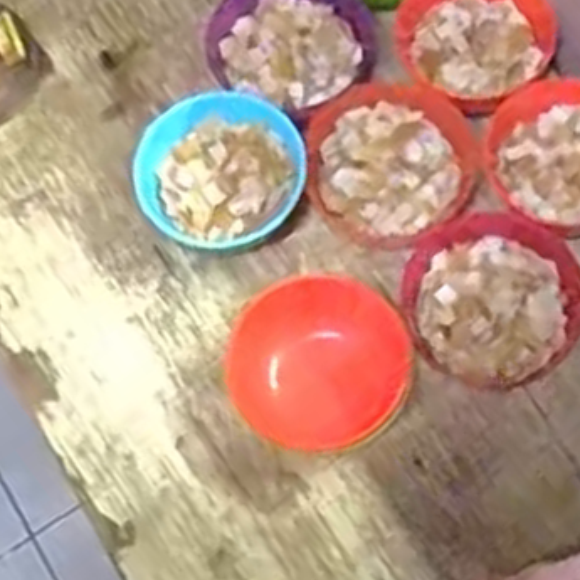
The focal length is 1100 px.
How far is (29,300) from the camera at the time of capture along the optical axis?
0.770 m

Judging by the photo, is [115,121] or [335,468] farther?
[115,121]

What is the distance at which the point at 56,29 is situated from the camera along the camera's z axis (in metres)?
0.851

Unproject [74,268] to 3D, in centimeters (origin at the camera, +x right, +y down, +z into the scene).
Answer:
(-14.8, -1.5, 77.5)

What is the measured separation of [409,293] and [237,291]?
0.119 meters

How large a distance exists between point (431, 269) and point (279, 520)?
0.190m

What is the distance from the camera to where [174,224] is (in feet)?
2.455

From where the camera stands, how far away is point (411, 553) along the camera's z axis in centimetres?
68.6

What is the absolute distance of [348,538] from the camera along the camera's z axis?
68.8 cm

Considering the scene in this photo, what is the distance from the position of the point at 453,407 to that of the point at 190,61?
0.317m

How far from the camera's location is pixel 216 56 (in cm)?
79.3

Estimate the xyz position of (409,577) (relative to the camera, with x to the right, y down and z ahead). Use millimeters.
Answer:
(75, 180, 683)

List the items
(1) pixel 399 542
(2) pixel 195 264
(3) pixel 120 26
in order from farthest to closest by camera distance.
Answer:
(3) pixel 120 26, (2) pixel 195 264, (1) pixel 399 542

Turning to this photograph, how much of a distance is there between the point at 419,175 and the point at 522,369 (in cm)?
15.2

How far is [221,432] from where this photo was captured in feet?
2.351

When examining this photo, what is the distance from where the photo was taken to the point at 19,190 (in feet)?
2.626

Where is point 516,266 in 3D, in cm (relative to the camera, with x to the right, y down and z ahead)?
(15.0, -1.6, 71.8)

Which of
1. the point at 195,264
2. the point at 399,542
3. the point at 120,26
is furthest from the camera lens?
the point at 120,26

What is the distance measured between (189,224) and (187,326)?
69mm

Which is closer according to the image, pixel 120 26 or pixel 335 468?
pixel 335 468

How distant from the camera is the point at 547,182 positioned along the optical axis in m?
0.740

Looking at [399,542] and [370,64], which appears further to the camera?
[370,64]

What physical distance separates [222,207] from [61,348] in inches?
5.63
